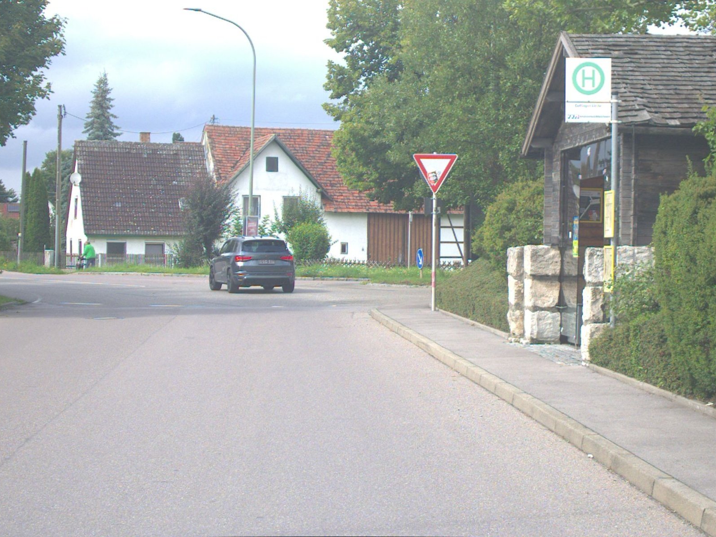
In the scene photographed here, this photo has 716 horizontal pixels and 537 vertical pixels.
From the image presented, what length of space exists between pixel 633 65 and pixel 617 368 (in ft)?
13.2

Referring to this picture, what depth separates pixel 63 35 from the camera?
1289 inches

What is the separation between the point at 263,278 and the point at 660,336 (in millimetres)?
27816

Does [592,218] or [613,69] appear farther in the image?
[592,218]

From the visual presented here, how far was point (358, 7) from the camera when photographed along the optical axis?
47033 millimetres

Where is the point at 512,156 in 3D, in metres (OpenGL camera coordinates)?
(2.97, 2.14, -29.49)

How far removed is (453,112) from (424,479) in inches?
870

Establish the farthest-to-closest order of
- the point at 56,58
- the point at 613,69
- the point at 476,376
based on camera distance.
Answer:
the point at 56,58
the point at 476,376
the point at 613,69

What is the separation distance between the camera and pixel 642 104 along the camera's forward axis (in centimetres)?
1658

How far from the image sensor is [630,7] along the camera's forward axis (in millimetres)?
25036

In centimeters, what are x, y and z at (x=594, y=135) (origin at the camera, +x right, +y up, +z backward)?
(296, 165, -1924)

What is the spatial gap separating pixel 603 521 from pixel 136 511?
8.44ft

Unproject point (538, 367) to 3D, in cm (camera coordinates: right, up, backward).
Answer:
(196, -107, -1673)

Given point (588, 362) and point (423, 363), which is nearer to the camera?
point (588, 362)

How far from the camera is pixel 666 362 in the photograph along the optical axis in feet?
44.7

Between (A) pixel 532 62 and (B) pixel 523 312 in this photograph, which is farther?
(A) pixel 532 62

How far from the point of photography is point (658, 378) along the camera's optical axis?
1397 centimetres

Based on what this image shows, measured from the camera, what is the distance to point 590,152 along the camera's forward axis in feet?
68.6

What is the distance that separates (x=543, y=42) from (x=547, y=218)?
647cm

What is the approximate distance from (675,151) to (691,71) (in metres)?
1.58

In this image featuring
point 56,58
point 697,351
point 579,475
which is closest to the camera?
point 579,475

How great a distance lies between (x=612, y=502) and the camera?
9.00 metres

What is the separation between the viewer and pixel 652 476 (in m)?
9.32
